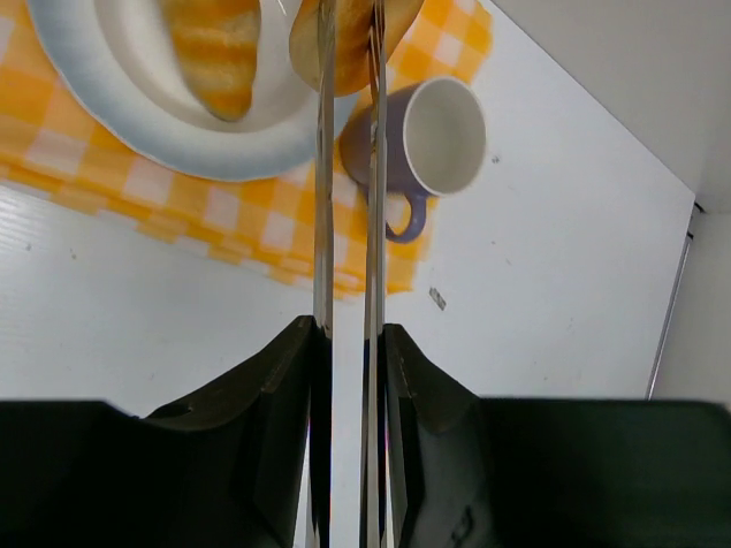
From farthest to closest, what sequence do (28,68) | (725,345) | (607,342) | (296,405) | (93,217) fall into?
(725,345), (607,342), (93,217), (28,68), (296,405)

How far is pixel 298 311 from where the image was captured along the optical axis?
38.0cm

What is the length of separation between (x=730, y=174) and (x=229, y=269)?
0.772m

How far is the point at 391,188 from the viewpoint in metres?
0.341

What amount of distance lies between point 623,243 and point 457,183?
1.527ft

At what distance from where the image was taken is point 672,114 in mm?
580

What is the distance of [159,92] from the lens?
27.3 cm

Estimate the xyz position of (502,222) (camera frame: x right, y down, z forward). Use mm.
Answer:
(156, -58, 515)

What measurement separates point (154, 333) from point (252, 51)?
0.656 ft

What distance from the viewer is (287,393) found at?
99 millimetres

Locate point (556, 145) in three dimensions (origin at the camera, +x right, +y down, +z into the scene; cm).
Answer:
(23.3, -15.7, 55.0)

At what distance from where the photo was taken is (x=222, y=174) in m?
0.287

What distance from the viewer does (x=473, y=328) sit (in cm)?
50.9

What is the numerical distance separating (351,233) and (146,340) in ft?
0.582

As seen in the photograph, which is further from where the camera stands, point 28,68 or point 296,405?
point 28,68

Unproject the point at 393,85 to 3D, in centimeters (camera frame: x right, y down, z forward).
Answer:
(2.4, -16.2, 38.9)

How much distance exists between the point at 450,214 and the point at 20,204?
1.169 feet

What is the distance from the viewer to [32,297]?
0.898ft

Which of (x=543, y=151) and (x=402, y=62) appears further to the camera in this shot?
(x=543, y=151)

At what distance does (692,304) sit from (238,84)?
897 mm

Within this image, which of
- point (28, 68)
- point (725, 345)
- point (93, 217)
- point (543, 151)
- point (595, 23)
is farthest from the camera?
point (725, 345)

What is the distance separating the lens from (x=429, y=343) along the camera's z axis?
47.3 centimetres
